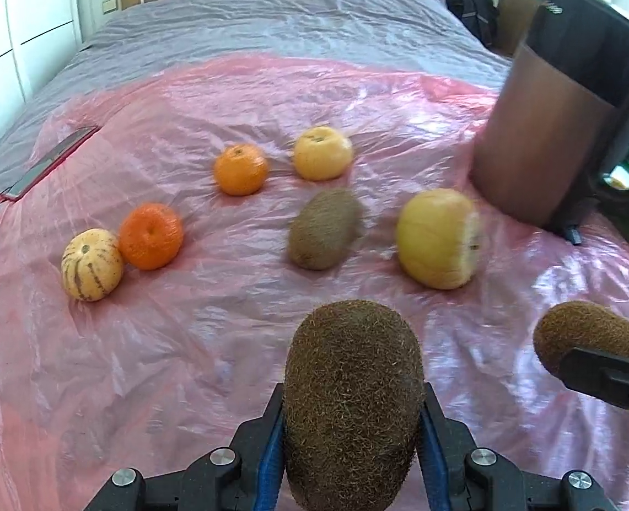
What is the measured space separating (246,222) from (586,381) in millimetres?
235

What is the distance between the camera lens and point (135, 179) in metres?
0.28

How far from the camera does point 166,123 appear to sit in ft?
1.07

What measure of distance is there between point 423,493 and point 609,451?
5.21 inches

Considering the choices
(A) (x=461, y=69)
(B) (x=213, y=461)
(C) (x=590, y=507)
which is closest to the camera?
(C) (x=590, y=507)

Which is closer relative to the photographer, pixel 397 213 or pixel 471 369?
pixel 471 369

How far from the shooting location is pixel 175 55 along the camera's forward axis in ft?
1.92

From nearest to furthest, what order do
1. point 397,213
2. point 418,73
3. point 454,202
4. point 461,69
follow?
point 454,202 → point 397,213 → point 418,73 → point 461,69

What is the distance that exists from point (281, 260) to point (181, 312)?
7.4 centimetres

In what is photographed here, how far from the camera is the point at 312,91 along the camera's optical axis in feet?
1.24

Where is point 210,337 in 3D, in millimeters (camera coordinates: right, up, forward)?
(-61, -45, 185)

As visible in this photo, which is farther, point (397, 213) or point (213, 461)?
point (397, 213)

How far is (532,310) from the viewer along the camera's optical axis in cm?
19.6

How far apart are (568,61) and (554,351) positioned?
0.721 feet

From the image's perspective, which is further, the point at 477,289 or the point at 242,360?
the point at 477,289

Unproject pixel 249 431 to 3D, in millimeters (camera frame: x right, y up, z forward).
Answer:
(-20, -50, 87)

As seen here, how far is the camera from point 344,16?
2.973 feet

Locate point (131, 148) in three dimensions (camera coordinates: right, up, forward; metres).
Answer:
(-0.192, 0.118, 0.305)

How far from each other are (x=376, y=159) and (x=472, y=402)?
0.724ft

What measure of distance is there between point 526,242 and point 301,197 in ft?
0.63

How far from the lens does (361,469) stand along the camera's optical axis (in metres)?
0.07

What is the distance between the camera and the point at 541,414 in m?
0.14

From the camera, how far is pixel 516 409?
0.491 ft
